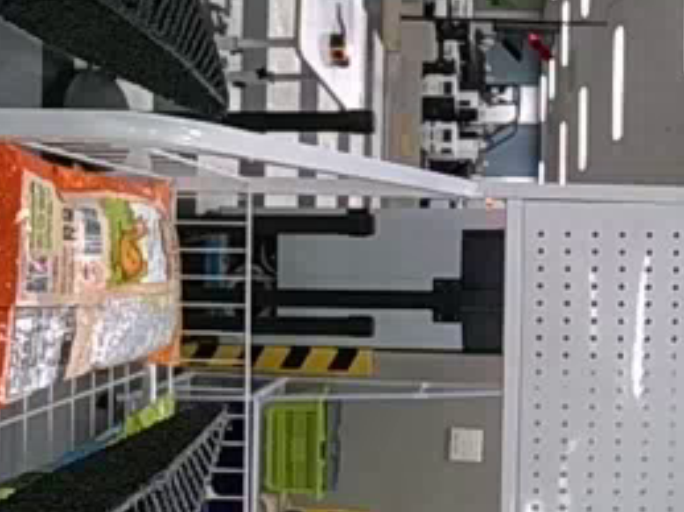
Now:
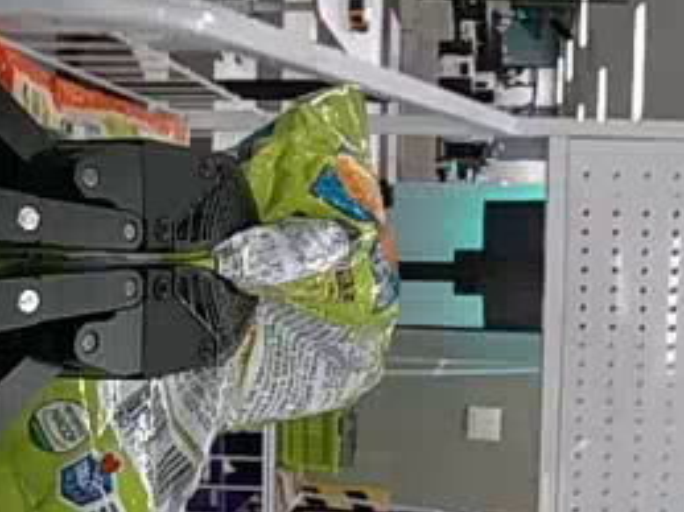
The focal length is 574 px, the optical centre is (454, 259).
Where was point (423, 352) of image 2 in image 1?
[405, 375]
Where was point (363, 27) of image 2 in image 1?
[344, 62]
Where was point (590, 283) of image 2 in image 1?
[545, 331]
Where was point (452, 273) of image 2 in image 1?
[431, 301]
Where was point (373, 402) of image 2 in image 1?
[356, 426]
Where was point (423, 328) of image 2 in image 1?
[403, 351]
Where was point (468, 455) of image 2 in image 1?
[451, 476]
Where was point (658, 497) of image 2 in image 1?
out of view
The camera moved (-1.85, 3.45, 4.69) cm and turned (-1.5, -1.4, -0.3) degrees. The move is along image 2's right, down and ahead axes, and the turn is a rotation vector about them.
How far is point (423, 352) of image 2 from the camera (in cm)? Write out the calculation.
Match in image 1: (405, 375)
Lens distortion: small
Without the rotation = (405, 375) rotated by (1.5, 1.4, 0.3) degrees = (419, 359)
Parallax in y = 359 - 352 = 7 px, too small to triangulate
Estimated depth ≈ 222.2 cm
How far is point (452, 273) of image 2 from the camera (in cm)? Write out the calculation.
Match in image 1: (431, 301)
Lens distortion: small
Without the rotation = (431, 301) rotated by (1.5, 1.4, 0.3) degrees = (445, 286)
Parallax in y = 286 - 273 = 13 px
Pixels from centre = 286 - 259 = 27 px
Depth = (focal length * move down - pixels from centre * move ahead) / parallax = (574 * 3.45 - 27 * 4.69) / 13 = (1980.3 - 126.63) / 13 = 1853.67 / 13 = 142.6 cm
